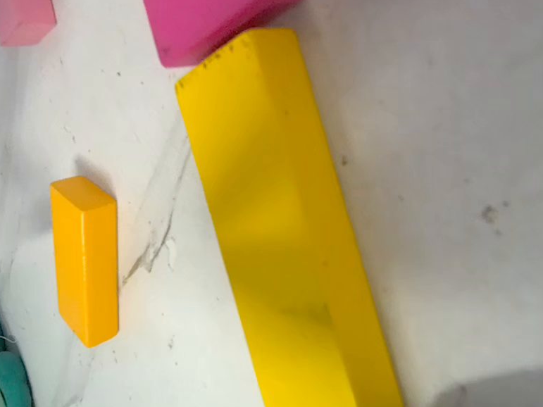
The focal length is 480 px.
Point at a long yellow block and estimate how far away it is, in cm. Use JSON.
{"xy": [295, 255], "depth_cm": 10.0}
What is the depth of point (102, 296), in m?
0.197
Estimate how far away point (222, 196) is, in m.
0.114
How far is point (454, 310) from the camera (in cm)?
9.1
